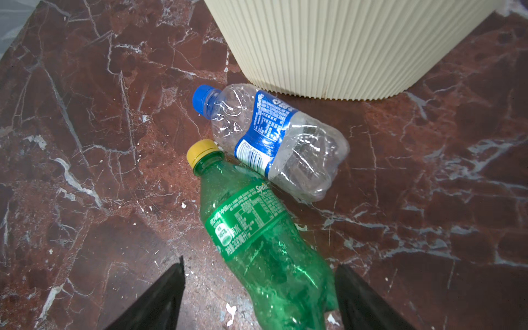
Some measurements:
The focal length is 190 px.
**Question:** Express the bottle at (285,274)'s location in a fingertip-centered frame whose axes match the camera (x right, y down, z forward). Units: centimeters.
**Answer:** (1.9, 1.4, 2.4)

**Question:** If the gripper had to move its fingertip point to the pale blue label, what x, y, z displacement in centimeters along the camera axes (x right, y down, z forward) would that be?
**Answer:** (0.1, -6.5, 6.0)

